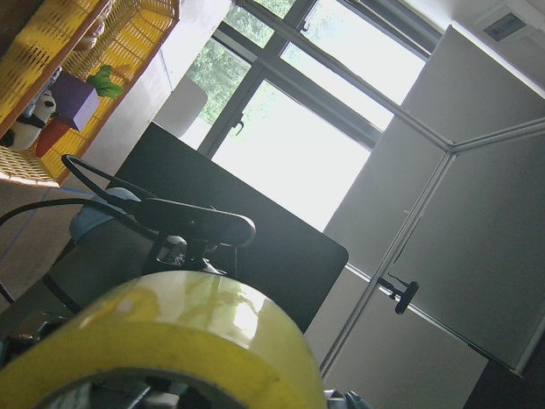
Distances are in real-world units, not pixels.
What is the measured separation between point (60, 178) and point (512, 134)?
1246 mm

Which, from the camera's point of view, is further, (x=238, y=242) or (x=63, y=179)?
(x=63, y=179)

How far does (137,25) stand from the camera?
751 mm

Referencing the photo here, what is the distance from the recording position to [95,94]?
0.652 m

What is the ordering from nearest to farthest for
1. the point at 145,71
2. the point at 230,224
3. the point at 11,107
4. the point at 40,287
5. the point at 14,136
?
the point at 230,224
the point at 40,287
the point at 11,107
the point at 14,136
the point at 145,71

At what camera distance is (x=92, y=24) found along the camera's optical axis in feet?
1.657

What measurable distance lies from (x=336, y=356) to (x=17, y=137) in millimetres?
1137

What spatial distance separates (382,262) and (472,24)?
206.6 centimetres

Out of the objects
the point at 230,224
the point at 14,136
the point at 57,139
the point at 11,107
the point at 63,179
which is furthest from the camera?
the point at 63,179

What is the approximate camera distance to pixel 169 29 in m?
0.787

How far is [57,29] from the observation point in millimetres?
501

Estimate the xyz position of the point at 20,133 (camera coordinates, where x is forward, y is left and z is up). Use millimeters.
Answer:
(555, 342, 96)

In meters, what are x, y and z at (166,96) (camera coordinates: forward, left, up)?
(1.318, 0.340, 0.348)

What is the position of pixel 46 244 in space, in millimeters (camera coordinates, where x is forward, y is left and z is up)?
(1090, 602, -108)

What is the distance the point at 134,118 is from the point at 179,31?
0.877 ft

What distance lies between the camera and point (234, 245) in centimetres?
31.7

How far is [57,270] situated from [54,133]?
40.0 cm

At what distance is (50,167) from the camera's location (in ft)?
2.391

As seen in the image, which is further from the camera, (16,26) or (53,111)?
(53,111)

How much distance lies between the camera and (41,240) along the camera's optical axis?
3.357 feet

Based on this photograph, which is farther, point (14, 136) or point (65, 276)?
point (14, 136)

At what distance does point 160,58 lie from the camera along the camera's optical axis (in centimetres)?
104.5

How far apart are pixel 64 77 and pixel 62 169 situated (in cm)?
19.2
